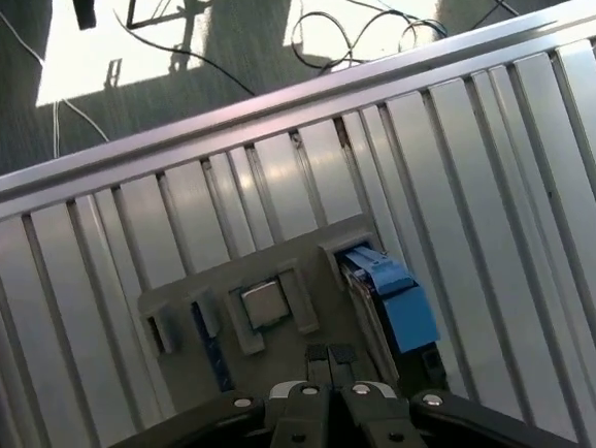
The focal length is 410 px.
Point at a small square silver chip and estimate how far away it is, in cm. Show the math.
Location: (264, 305)
Edges: (258, 284), (272, 324)
Apparent size = √((272 - 258)² + (324 - 284)²) = 42 px
Real size ≈ 3.5 cm
Depth = focal length · real size / apparent size = 410 · 3.5 / 42 = 34.2 cm
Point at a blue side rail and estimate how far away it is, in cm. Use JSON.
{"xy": [392, 298], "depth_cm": 19.1}
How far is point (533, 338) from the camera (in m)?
0.354
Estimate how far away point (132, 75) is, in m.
1.190
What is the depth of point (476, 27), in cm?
123.4
